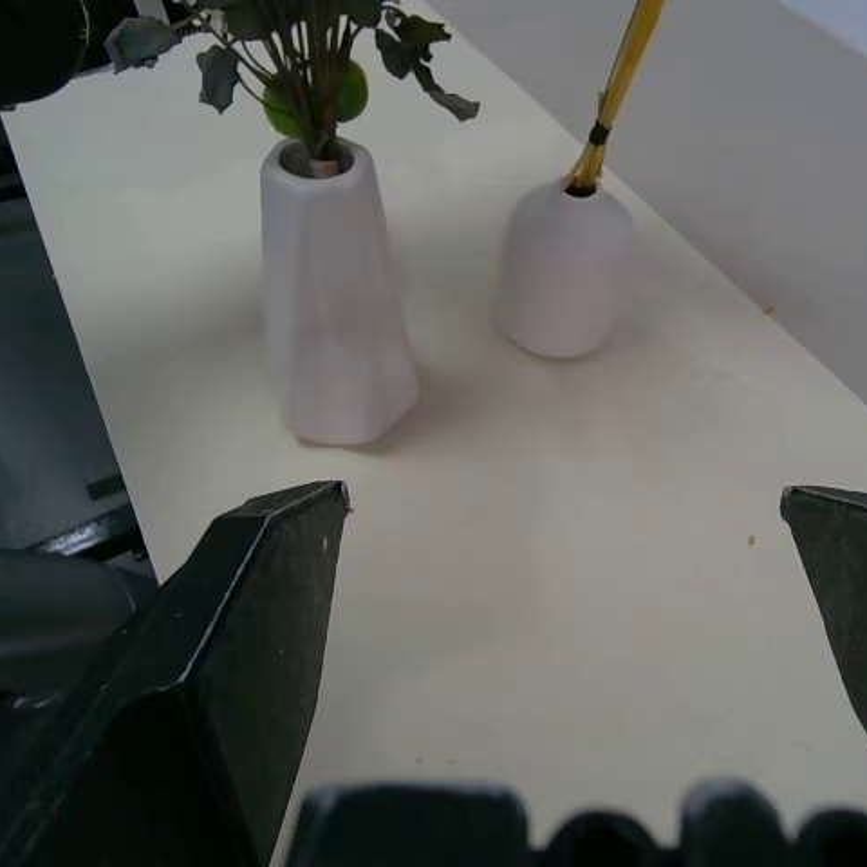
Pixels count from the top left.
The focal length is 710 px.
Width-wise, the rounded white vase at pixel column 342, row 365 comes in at 2.3 inches.
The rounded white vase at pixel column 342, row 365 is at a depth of 12.2 inches.
